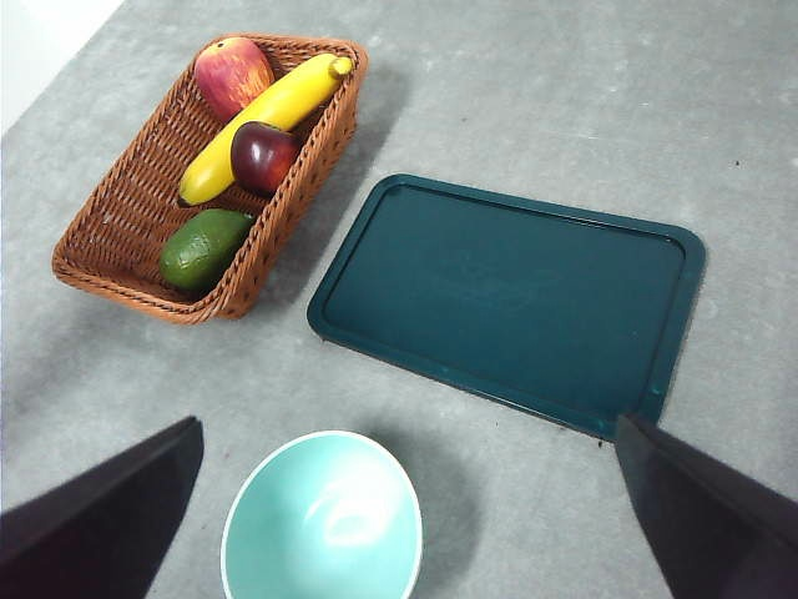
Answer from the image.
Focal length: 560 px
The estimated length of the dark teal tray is 268 mm.
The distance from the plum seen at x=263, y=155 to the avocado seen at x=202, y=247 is 91 mm.
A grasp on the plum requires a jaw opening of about 51 mm.
